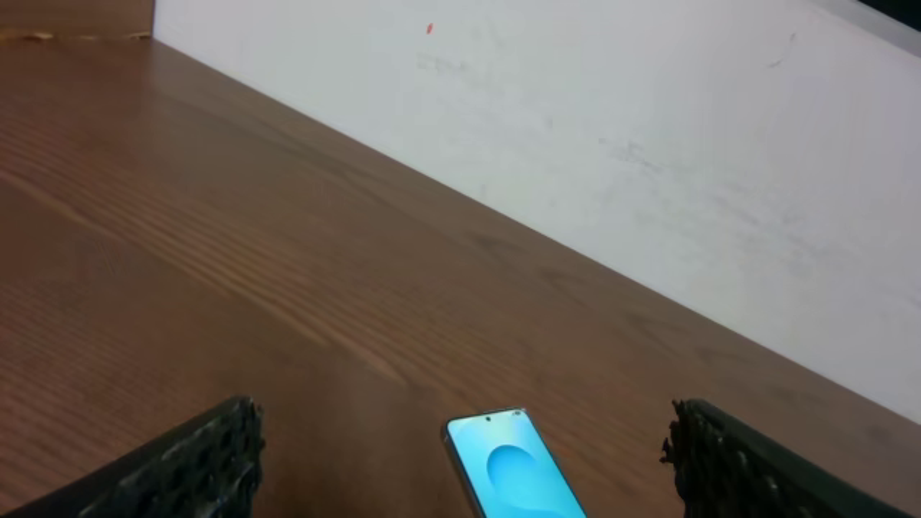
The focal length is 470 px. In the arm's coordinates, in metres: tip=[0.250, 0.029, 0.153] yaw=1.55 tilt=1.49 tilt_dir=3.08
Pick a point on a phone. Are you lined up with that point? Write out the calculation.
Phone: pixel (507, 466)
Going straight down, the gripper lands: below the image
Error right in the image ≈ 0.101 m
Error up in the image ≈ 0.117 m
Image right, in the arm's axes = (cos(yaw), sin(yaw)) = (cos(1.55), sin(1.55)) = (0.021, 1.000)
Image up, in the arm's axes = (-sin(yaw), cos(yaw)) = (-1.000, 0.021)
Move = error right × image right + error up × image up = 0.101 × (0.021, 1.000) + 0.117 × (-1.000, 0.021) = (-0.115, 0.103) m
New position = tip + move = (0.250, 0.029) + (-0.115, 0.103) = (0.135, 0.132) m
Distance to move = √((-0.115)² + 0.103²) = 0.154 m
Lined up (within 0.02 m)? 0.154 ≥ 0.02, so no
